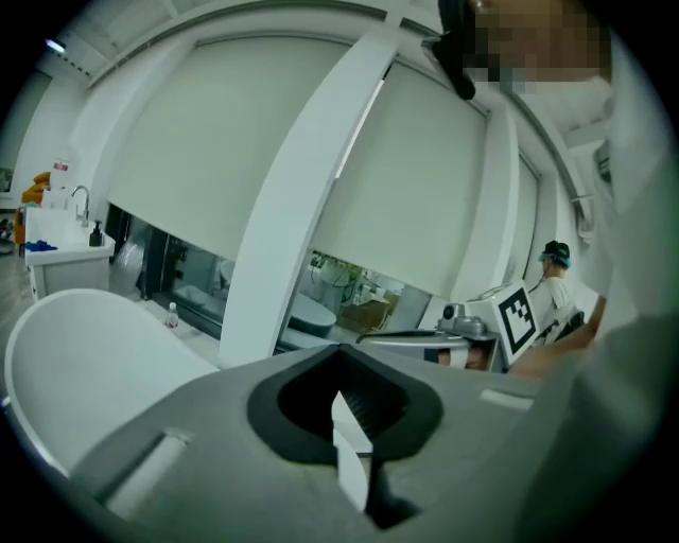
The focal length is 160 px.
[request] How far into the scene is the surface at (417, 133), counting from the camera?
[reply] 0.663 m.
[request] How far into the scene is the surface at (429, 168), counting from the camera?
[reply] 0.692 m.
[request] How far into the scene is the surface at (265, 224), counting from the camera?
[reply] 0.503 m.
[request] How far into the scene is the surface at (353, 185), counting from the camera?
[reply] 0.672 m.
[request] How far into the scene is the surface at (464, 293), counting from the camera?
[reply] 0.713 m.
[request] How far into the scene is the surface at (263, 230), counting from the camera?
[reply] 0.505 m.
